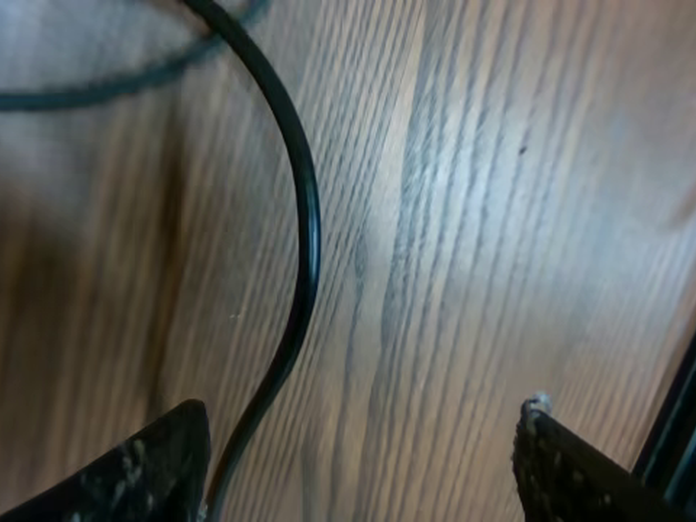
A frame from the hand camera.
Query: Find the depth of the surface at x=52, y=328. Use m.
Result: 0.132
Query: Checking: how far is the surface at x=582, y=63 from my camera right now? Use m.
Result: 0.165
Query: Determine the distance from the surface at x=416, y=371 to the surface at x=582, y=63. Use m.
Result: 0.129
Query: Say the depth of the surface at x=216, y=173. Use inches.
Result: 5.3
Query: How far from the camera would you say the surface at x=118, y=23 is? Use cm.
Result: 11.6
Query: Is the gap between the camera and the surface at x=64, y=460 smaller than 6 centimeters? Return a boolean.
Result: False
